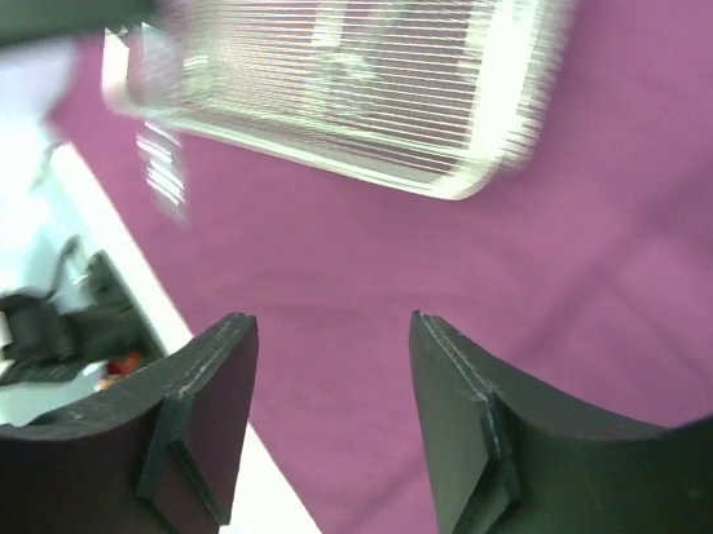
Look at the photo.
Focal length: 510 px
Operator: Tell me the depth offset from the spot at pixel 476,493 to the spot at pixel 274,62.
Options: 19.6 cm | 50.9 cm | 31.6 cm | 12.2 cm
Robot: 31.6 cm
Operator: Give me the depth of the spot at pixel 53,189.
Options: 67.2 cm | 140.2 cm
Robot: 67.2 cm
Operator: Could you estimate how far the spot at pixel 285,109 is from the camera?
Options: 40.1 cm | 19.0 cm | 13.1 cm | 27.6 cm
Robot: 40.1 cm
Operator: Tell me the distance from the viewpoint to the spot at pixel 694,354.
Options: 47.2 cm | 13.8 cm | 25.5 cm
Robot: 25.5 cm
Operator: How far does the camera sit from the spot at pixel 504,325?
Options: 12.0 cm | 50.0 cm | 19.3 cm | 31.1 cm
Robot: 31.1 cm
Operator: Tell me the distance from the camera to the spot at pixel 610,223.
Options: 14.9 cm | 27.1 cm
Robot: 27.1 cm
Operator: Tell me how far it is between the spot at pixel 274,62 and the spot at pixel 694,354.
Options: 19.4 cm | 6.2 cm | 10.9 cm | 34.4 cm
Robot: 34.4 cm
